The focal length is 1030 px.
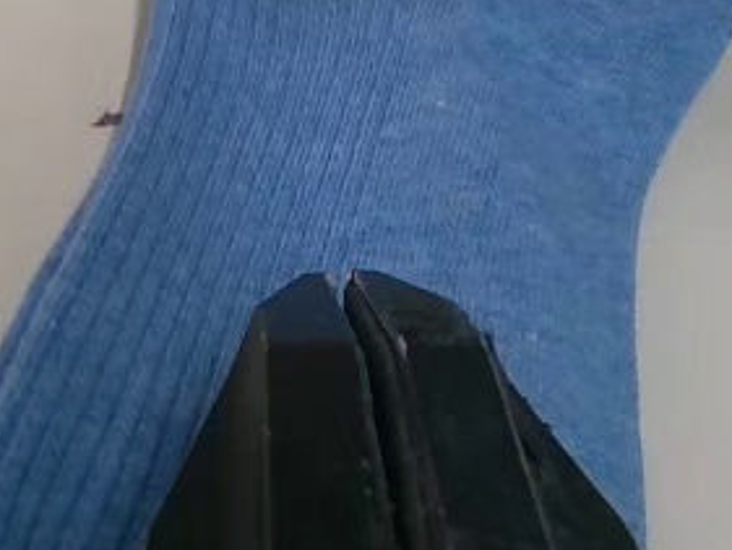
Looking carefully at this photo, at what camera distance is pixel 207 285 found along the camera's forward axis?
117 mm

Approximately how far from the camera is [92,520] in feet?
0.304

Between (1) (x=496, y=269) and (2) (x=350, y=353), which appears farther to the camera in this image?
(1) (x=496, y=269)

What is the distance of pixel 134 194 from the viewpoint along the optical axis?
124 millimetres

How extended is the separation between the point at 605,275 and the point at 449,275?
24 mm

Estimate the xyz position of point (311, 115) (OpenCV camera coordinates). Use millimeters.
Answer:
(-8, -21, 136)

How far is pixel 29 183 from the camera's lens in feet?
0.447

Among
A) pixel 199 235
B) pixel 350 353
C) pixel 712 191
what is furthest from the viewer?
pixel 712 191

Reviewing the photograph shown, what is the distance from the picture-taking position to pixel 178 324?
0.367 ft

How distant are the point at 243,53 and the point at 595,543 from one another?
0.310 ft

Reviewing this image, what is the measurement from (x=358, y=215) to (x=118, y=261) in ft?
0.099

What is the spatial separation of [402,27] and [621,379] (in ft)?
0.190

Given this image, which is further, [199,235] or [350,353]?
[199,235]

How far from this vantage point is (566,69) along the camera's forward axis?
0.507ft

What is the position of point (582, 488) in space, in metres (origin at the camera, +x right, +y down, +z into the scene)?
(0.014, 0.014, 0.069)

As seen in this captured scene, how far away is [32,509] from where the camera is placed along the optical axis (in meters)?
0.093

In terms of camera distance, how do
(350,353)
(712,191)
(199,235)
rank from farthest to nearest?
1. (712,191)
2. (199,235)
3. (350,353)

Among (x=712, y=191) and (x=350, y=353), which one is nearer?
(x=350, y=353)

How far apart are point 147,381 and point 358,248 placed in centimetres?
3.3

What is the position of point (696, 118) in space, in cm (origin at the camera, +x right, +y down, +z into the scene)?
(5.4, -2.6, 17.4)

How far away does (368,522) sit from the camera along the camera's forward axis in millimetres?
63

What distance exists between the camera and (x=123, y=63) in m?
0.150

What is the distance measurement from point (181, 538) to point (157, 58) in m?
0.090
